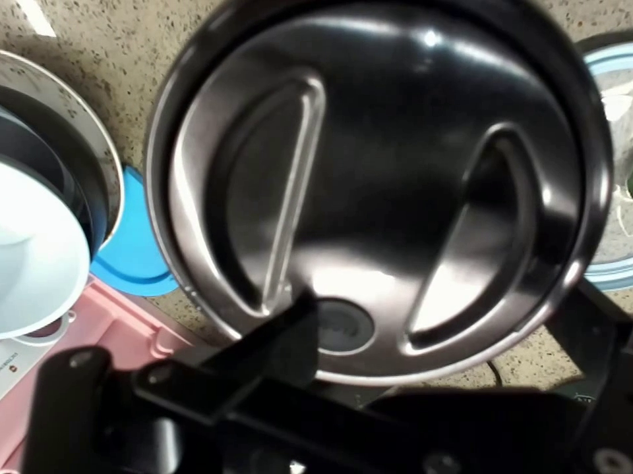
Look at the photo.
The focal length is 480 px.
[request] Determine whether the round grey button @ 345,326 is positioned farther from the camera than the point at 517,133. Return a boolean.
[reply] true
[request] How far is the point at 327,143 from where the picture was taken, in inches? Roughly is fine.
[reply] 5 inches
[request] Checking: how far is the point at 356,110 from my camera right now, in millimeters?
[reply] 123 millimeters
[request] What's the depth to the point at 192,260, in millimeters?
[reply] 147 millimeters
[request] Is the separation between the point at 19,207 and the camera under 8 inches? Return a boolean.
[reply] false
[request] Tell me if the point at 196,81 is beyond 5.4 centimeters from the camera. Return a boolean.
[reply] true
